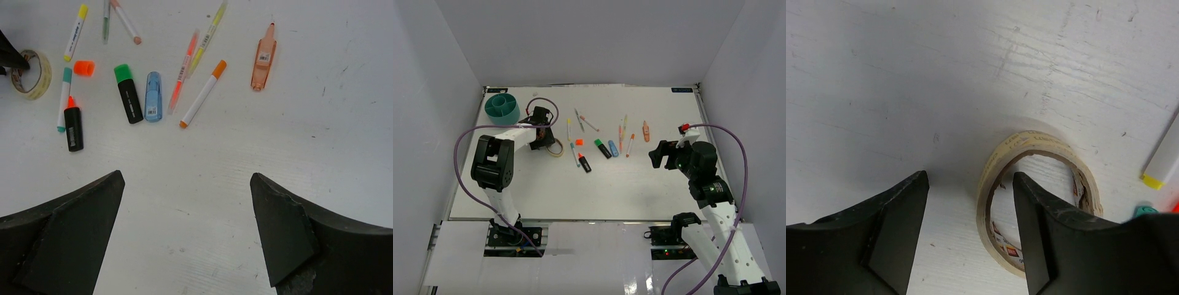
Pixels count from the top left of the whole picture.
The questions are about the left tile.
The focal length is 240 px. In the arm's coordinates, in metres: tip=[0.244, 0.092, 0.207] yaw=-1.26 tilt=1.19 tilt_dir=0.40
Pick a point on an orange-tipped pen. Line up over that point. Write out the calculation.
Orange-tipped pen: at (201, 95)
Where the gripper would land: (222, 203)
Offset right in the picture ≈ -0.028 m
Offset up in the picture ≈ 0.162 m
Picture right, in the arm's axes = (cos(yaw), sin(yaw)) = (cos(-1.26), sin(-1.26)) = (0.306, -0.952)
Picture up, in the arm's axes = (-sin(yaw), cos(yaw)) = (0.952, 0.306)
Move = offset right * picture right + offset up * picture up = -0.028 * (0.306, -0.952) + 0.162 * (0.952, 0.306) = (0.146, 0.076) m
Target = tip + move = (0.244, 0.092) + (0.146, 0.076) = (0.390, 0.168) m
Length of the move = sqrt(0.146^2 + 0.076^2) = 0.165 m
Already lined up (within 0.02 m)? 0.165 >= 0.02, so no
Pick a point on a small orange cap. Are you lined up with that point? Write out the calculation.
Small orange cap: at (85, 68)
Where the gripper would land: (222, 203)
Offset right in the picture ≈ -0.237 m
Offset up in the picture ≈ 0.235 m
Picture right, in the arm's axes = (cos(yaw), sin(yaw)) = (cos(-1.26), sin(-1.26)) = (0.306, -0.952)
Picture up, in the arm's axes = (-sin(yaw), cos(yaw)) = (0.952, 0.306)
Move = offset right * picture right + offset up * picture up = -0.237 * (0.306, -0.952) + 0.235 * (0.952, 0.306) = (0.151, 0.298) m
Target = tip + move = (0.244, 0.092) + (0.151, 0.298) = (0.395, 0.390) m
Length of the move = sqrt(0.151^2 + 0.298^2) = 0.334 m
Lined up (within 0.02 m)? 0.334 >= 0.02, so no
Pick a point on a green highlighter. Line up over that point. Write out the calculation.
Green highlighter: at (127, 91)
Where the gripper would land: (222, 203)
Offset right in the picture ≈ -0.147 m
Offset up in the picture ≈ 0.176 m
Picture right, in the arm's axes = (cos(yaw), sin(yaw)) = (cos(-1.26), sin(-1.26)) = (0.306, -0.952)
Picture up, in the arm's axes = (-sin(yaw), cos(yaw)) = (0.952, 0.306)
Move = offset right * picture right + offset up * picture up = -0.147 * (0.306, -0.952) + 0.176 * (0.952, 0.306) = (0.123, 0.194) m
Target = tip + move = (0.244, 0.092) + (0.123, 0.194) = (0.367, 0.286) m
Length of the move = sqrt(0.123^2 + 0.194^2) = 0.230 m
Already lined up (within 0.02 m)? 0.230 >= 0.02, so no
